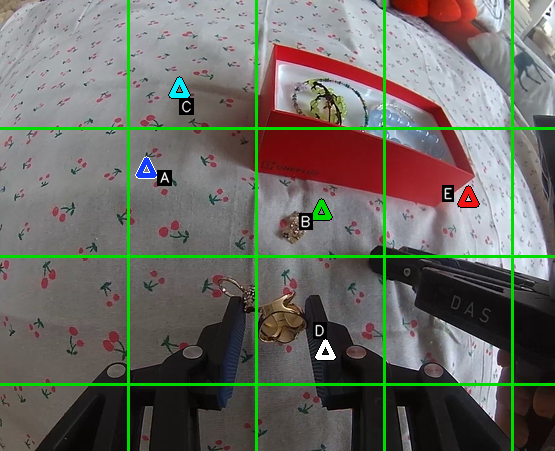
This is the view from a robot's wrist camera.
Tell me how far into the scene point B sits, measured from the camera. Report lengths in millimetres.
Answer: 179 mm
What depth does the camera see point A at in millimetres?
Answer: 149 mm
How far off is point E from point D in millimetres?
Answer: 268 mm
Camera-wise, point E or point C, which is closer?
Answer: Point C
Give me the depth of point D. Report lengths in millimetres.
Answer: 78 mm
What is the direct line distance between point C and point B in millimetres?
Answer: 157 mm
